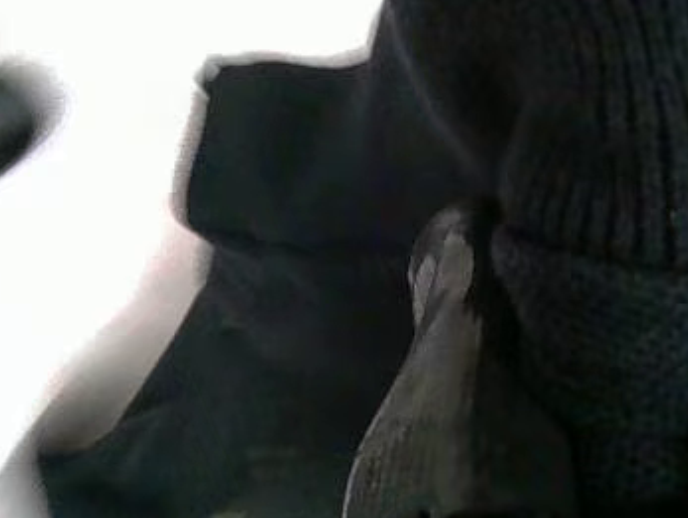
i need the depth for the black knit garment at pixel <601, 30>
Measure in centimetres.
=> 5.3 cm.
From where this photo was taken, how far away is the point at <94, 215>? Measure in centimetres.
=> 65.7 cm.
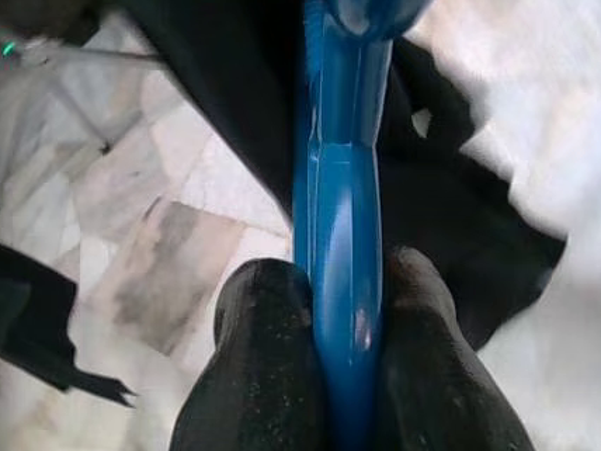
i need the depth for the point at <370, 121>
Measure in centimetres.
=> 8.5 cm.
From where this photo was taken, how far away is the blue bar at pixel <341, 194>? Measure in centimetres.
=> 8.0 cm.
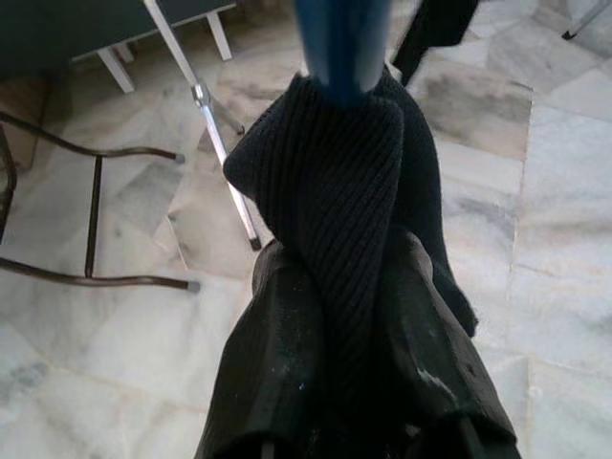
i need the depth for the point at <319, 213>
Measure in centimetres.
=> 6.7 cm.
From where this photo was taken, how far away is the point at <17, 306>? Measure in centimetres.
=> 92.5 cm.
